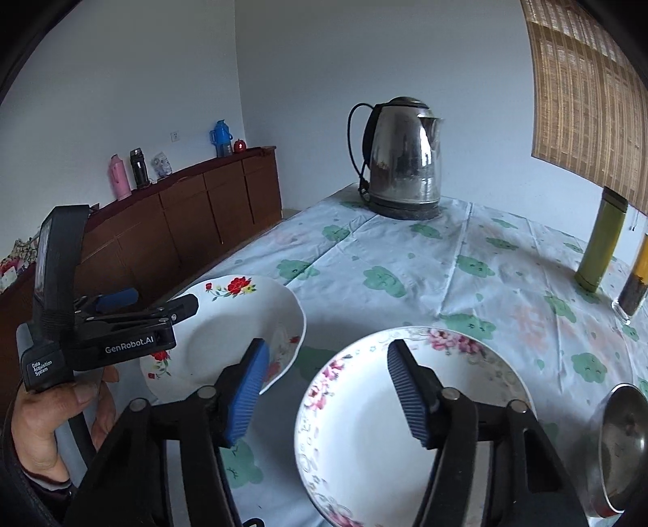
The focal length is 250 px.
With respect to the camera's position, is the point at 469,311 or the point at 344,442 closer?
the point at 344,442

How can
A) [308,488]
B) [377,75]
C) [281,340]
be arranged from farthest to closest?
[377,75], [281,340], [308,488]

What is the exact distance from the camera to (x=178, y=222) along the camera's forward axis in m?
1.59

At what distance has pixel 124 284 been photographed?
1.32 meters

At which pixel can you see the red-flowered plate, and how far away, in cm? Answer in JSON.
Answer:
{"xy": [227, 333], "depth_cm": 25.2}

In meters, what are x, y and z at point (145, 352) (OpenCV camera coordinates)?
(-0.118, 0.048, 0.125)

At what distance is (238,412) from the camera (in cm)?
7.2

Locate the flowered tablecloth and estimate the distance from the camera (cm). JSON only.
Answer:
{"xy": [404, 251], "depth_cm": 37.1}

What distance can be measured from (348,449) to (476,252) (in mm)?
359

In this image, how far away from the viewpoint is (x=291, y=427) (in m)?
0.17

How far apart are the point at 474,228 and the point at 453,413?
477mm

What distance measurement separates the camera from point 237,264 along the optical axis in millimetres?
367

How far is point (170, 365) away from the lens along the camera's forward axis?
0.20 m

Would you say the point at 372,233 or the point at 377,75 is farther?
the point at 377,75

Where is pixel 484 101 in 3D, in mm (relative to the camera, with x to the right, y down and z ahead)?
(996, -1122, 1023)

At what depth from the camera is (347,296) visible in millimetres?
296

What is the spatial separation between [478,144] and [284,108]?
164.1 centimetres

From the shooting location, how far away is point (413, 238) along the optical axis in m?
0.40

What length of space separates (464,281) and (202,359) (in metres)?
0.34

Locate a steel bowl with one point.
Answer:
[619,446]
